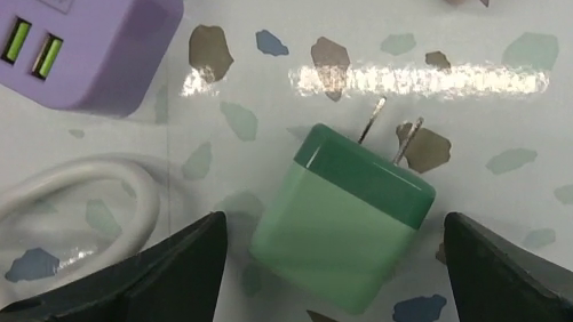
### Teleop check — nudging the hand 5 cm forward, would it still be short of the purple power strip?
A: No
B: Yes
A

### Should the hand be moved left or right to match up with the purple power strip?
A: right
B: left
B

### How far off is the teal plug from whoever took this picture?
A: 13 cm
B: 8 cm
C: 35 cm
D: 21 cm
A

